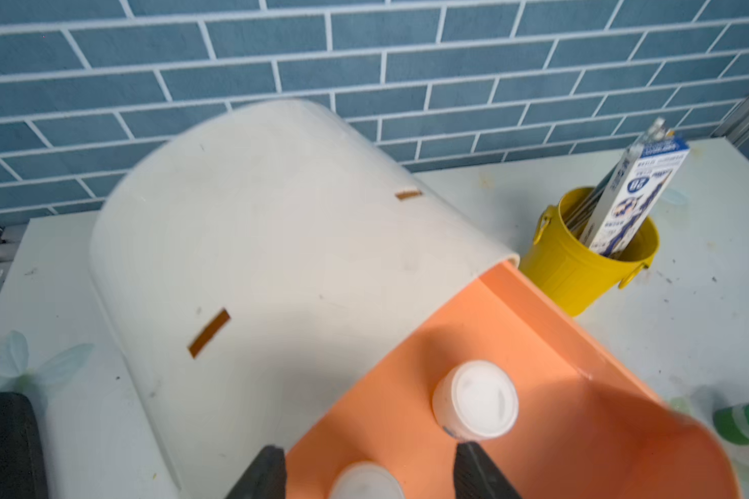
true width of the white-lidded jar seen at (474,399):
4.2 cm
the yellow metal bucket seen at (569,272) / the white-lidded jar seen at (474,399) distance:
25.6 cm
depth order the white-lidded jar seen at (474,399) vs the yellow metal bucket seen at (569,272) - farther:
the yellow metal bucket
